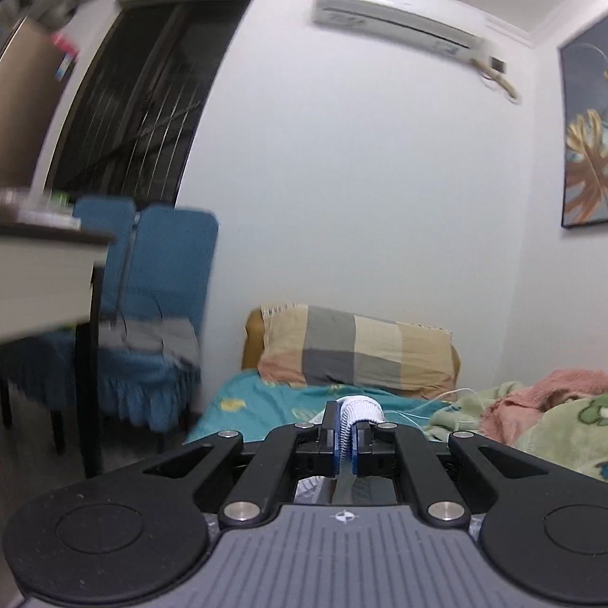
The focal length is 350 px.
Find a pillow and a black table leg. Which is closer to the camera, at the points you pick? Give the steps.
Pillow: at (312, 345), depth ≈ 121.8 cm
Black table leg: at (85, 340), depth ≈ 72.5 cm
Compare the depths: 72.5 < 121.8
Closer: black table leg
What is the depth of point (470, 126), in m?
1.422
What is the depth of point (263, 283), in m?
1.449
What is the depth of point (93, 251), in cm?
64.5
